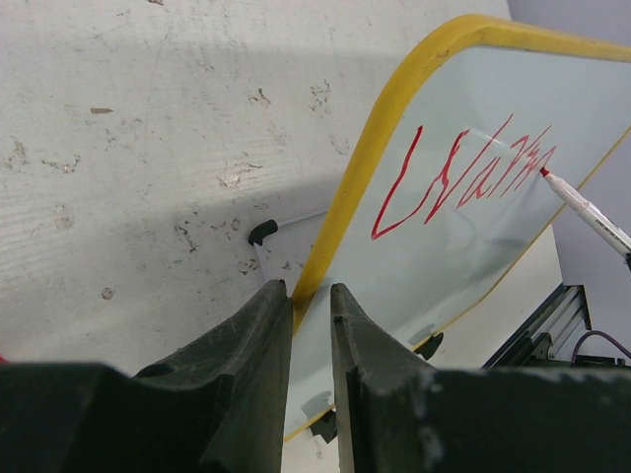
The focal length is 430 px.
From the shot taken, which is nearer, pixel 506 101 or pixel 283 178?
pixel 506 101

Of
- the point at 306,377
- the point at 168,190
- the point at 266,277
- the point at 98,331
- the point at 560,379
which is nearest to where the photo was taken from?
the point at 560,379

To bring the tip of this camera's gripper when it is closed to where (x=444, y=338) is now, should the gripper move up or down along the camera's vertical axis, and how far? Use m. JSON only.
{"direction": "down", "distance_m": 0.098}

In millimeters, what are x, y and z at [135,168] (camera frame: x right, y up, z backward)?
(-111, 42, -265)

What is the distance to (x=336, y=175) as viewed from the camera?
0.386 meters

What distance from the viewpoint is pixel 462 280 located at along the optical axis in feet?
1.010

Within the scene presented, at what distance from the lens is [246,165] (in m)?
0.322

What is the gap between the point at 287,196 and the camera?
346mm

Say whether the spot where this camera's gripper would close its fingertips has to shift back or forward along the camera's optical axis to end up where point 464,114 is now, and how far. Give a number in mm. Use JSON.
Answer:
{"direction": "back", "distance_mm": 20}

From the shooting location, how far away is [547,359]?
2.196ft

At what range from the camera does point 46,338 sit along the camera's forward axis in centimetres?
22.5

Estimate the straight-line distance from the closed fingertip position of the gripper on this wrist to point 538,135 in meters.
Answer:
0.128

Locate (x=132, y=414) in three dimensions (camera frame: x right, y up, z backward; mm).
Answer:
(-17, -16, -39)

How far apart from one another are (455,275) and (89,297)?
0.223 m

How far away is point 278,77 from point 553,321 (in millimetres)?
626

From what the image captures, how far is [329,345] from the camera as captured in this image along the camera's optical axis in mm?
195

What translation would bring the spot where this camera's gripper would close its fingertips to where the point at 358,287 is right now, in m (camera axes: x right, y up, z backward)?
(0.020, -0.002, -0.022)

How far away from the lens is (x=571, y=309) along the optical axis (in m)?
0.767

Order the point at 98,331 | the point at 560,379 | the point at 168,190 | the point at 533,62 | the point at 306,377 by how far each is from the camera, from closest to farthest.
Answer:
the point at 560,379 → the point at 533,62 → the point at 306,377 → the point at 98,331 → the point at 168,190

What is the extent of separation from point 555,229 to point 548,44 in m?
0.809

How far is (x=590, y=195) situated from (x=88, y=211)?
841 millimetres

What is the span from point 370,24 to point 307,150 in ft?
0.597

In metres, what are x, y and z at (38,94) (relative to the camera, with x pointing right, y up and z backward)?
(-0.151, 0.078, -0.234)

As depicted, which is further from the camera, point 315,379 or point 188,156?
point 188,156

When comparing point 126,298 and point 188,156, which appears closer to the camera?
point 126,298

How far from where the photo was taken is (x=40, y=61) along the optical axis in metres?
0.236

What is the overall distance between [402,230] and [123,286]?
0.176 metres
